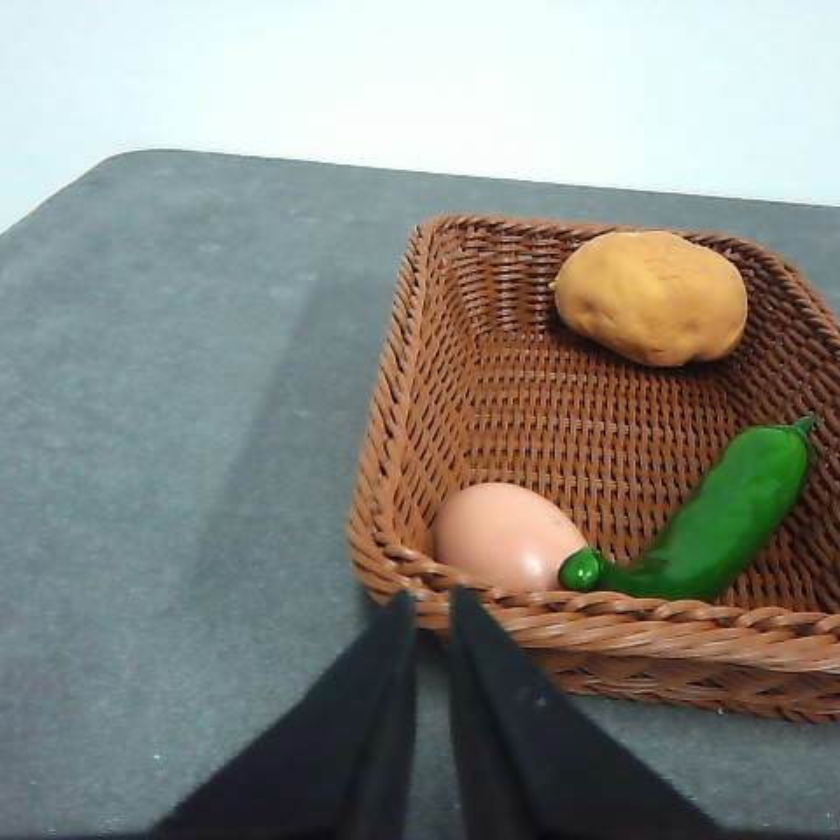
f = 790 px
Prompt: Can you estimate how wide the potato actually is?
a. 34 mm
b. 64 mm
c. 123 mm
Response: b

Prompt: Find the distance between the potato and the camera.
a. 372 mm
b. 264 mm
Response: a

Prompt: How long is the potato in reality?
a. 142 mm
b. 92 mm
Response: b

Prompt: Compare the depth of the wicker basket and the green pepper. Which is farther?
a. the wicker basket
b. the green pepper
Response: a

Prompt: what's the real distance the potato at [651, 296] to the wicker basket at [457, 342]
a. 206 mm
b. 94 mm
c. 64 mm
d. 139 mm
Response: b

